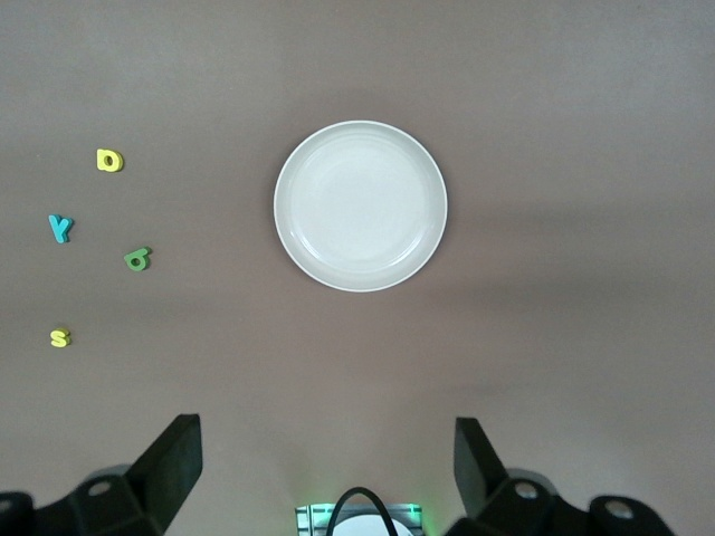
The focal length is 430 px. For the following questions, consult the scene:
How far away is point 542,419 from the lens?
24.17 inches

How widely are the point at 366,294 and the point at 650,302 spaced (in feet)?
1.207

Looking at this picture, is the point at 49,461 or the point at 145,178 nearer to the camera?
the point at 145,178

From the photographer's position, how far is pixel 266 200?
20.31 inches

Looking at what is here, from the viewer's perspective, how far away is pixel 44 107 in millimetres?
482

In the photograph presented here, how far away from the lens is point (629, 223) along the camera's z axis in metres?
0.522

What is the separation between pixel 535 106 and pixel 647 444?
20.28 inches

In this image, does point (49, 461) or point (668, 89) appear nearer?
point (668, 89)

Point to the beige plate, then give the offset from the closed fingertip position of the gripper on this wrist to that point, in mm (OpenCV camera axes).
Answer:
(360,206), offset (11, -135, 350)

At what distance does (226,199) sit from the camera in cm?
51.6

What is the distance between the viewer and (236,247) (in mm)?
535

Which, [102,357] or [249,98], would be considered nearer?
[249,98]

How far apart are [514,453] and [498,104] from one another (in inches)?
19.19

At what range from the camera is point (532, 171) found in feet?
1.649

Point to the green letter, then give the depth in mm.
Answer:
(137, 260), 542 mm

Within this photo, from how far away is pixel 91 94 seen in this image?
18.80 inches

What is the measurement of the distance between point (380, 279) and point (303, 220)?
0.118 m

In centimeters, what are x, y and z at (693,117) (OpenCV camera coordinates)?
(37.5, -17.1, 48.3)

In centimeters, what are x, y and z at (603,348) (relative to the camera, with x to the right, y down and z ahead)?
(32.7, 10.7, 57.7)
